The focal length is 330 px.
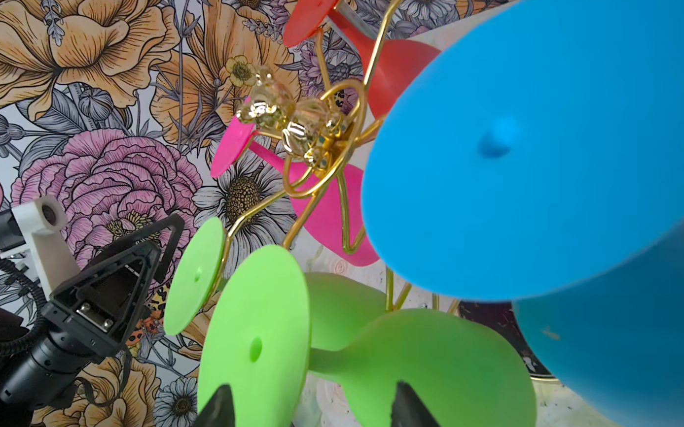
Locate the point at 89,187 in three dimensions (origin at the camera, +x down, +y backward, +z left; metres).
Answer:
(-0.043, -0.550, 0.450)

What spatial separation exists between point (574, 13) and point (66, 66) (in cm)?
68.6

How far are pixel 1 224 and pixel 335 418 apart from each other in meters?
0.438

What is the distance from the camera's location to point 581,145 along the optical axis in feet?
0.211

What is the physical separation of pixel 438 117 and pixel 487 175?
1.00 inches

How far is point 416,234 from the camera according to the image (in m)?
0.082

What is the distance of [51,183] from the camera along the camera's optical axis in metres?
0.519

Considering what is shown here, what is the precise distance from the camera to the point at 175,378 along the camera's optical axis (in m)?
0.696

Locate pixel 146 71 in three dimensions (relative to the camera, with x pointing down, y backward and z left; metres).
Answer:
(-0.241, -0.569, 0.356)

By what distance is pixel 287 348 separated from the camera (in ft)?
0.366

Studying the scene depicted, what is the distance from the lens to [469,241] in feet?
0.237

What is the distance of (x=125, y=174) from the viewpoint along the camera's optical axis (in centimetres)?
57.8

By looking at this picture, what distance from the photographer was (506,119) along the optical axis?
0.258ft

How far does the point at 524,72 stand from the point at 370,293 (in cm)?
21.7

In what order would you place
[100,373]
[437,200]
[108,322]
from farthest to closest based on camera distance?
[100,373] > [108,322] > [437,200]

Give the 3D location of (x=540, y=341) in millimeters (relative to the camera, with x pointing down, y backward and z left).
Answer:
(45, -134, -75)

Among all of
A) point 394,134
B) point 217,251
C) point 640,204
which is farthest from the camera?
point 217,251

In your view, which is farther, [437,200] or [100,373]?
[100,373]

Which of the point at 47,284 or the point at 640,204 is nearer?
the point at 640,204

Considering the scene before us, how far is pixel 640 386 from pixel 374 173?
11.5 cm

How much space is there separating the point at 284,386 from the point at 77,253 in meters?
0.645

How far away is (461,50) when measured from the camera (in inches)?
3.81

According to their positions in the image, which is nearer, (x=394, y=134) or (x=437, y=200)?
(x=437, y=200)
